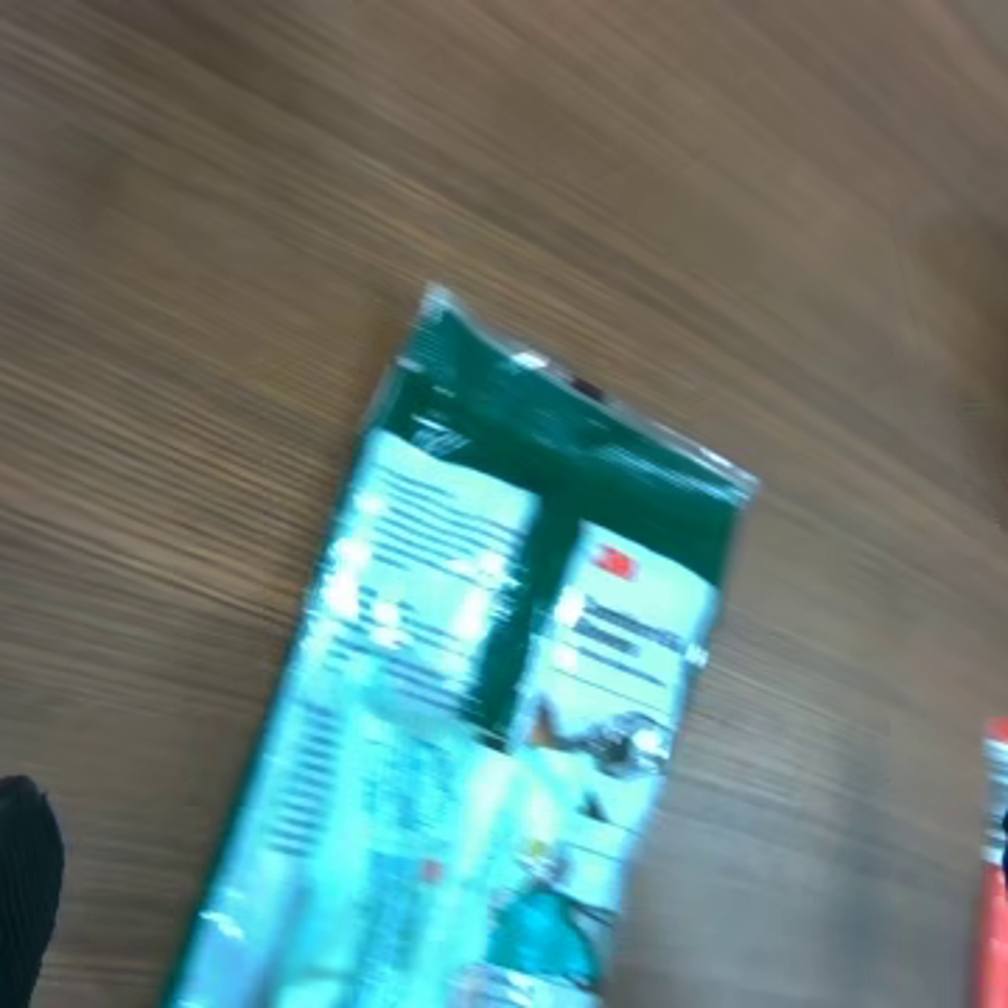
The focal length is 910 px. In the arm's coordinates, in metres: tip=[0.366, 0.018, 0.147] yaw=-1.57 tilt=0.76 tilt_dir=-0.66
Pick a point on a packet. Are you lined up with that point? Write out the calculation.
Packet: at (497, 656)
Going straight down, the gripper lands at: (211, 695)
Gap right in the picture ≈ 0.077 m
Gap up in the picture ≈ 0.009 m
Picture right, in the arm's axes = (cos(yaw), sin(yaw)) = (cos(-1.57), sin(-1.57)) = (0.001, -1.000)
Picture up, in the arm's axes = (-sin(yaw), cos(yaw)) = (1.000, 0.001)
Move = gap right × picture right + gap up × picture up = 0.077 × (0.001, -1.000) + 0.009 × (1.000, 0.001) = (0.009, -0.077) m
New position = tip + move = (0.366, 0.018) + (0.009, -0.077) = (0.375, -0.059) m
Length of the move = √(0.009² + (-0.077)²) = 0.078 m
Lined up (within 0.02 m)? 0.078 ≥ 0.02, so no
